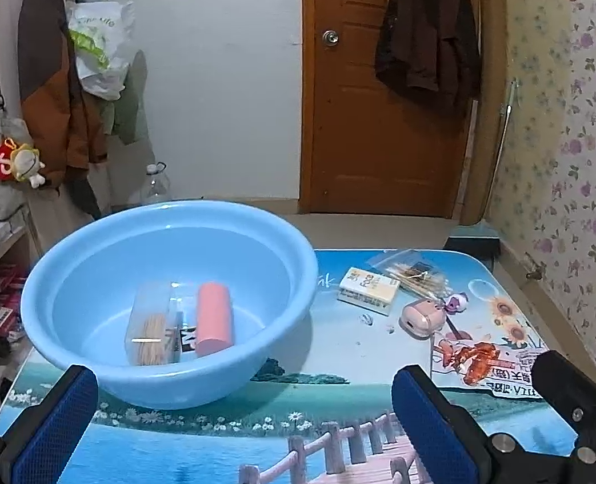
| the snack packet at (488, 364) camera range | 31 cm. |
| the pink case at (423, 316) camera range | 34 cm. |
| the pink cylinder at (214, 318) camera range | 31 cm. |
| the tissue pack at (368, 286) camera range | 39 cm. |
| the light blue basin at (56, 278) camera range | 27 cm. |
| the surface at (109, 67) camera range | 91 cm. |
